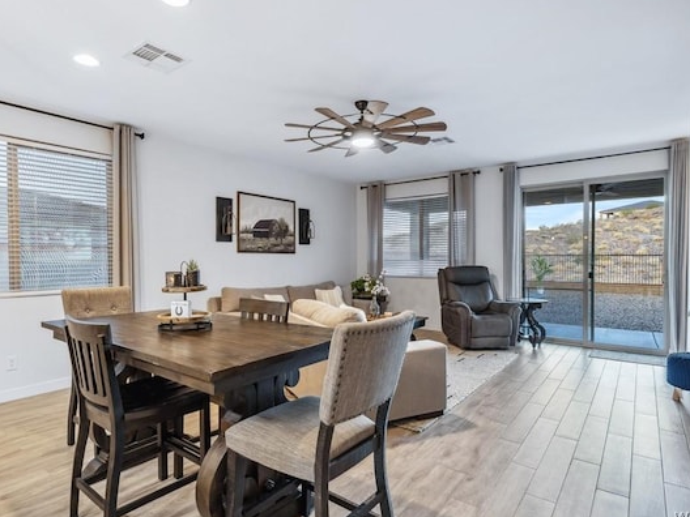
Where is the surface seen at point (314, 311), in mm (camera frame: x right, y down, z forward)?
(-227, 386, 2965)

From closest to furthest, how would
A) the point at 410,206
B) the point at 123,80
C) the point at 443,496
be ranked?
the point at 443,496 < the point at 123,80 < the point at 410,206

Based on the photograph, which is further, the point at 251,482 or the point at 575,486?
the point at 575,486

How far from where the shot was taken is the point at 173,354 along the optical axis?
1.57 metres

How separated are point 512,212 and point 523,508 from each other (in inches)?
177

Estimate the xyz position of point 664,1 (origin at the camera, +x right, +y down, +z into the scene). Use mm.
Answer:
(1657, -1335, 2170)

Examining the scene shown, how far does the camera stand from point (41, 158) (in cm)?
358

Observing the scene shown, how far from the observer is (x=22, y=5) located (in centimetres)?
209

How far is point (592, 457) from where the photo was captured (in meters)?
2.54

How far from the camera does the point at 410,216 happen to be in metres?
6.92

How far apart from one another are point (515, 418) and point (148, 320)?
2712 millimetres

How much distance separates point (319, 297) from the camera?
18.9 feet

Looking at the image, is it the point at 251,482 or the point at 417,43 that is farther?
the point at 417,43

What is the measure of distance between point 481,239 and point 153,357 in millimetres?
5493

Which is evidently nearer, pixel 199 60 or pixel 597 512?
pixel 597 512

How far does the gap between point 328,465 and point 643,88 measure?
3680mm

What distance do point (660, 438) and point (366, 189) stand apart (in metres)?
5.37

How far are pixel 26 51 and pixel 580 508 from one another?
13.6ft

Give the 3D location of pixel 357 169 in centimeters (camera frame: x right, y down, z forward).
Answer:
(18, -134, 608)

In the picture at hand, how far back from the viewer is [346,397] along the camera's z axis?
1358mm

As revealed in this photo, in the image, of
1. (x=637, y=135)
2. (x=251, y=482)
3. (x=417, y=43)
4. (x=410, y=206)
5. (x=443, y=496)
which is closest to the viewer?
(x=251, y=482)

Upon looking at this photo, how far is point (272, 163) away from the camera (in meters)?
5.70

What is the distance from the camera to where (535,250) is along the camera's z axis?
5968 millimetres
